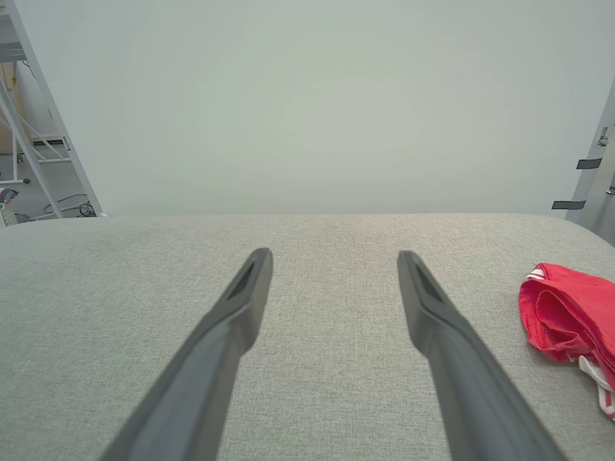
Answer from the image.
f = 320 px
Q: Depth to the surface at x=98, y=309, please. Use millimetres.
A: 352 millimetres
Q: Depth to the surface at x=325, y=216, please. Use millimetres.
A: 531 millimetres
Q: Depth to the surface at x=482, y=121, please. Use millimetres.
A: 601 millimetres
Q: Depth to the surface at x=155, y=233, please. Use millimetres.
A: 501 millimetres
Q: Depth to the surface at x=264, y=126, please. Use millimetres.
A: 688 millimetres
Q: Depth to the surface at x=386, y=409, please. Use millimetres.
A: 234 millimetres
